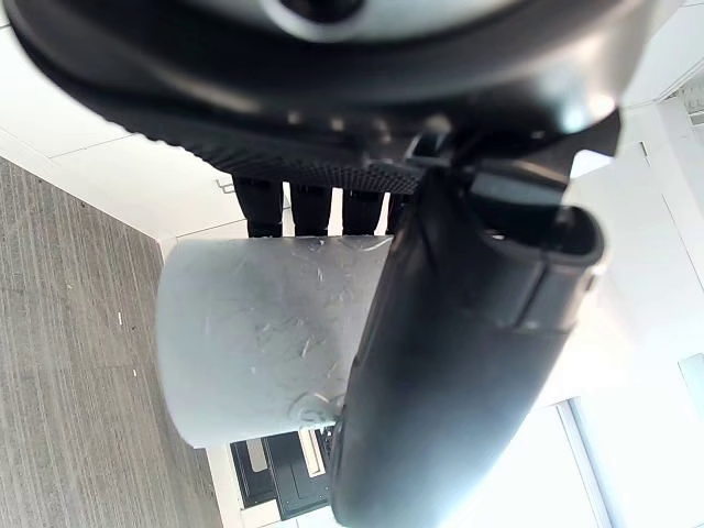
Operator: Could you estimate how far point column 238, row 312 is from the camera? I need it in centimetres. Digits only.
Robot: 8.6
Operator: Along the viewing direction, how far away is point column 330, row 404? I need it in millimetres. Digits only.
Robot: 85
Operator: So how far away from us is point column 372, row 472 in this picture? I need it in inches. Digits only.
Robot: 2.6
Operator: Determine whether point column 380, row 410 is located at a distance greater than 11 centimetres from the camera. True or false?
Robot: false
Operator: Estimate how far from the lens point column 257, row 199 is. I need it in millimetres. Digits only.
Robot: 109
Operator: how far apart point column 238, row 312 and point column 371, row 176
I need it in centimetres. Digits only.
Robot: 4.8
